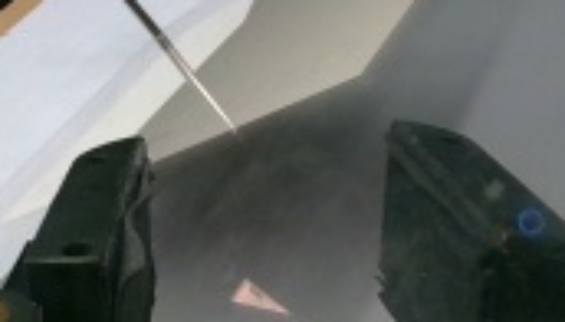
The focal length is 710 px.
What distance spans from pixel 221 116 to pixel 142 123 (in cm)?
4.2

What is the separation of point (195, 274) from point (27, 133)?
0.172 m

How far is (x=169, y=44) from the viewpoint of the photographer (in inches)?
15.46

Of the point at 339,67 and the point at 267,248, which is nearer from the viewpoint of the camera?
the point at 267,248

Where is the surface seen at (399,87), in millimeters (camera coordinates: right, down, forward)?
(45, -29, 290)

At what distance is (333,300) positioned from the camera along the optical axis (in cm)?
21.2

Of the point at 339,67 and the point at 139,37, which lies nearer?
the point at 339,67

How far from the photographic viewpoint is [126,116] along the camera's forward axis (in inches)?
13.52

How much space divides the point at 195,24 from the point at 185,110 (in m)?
0.089

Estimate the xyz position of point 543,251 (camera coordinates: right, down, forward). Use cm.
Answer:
(2.7, 1.0, 7.6)

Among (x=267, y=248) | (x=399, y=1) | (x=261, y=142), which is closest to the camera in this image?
(x=267, y=248)

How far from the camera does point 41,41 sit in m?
0.468

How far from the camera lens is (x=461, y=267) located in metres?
0.082

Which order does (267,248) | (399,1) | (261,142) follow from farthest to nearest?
(399,1) > (261,142) > (267,248)

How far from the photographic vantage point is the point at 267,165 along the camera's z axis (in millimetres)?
276

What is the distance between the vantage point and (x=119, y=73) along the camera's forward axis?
38.6cm

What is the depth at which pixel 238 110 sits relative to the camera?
31.6 centimetres

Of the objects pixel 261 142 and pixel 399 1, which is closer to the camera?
pixel 261 142

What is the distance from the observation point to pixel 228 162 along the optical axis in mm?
287

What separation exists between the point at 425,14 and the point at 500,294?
10.54 inches

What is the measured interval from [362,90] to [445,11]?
0.201ft

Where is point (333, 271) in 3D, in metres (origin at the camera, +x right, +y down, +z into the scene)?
(0.015, 0.034, 0.221)

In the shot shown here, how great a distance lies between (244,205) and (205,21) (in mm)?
171
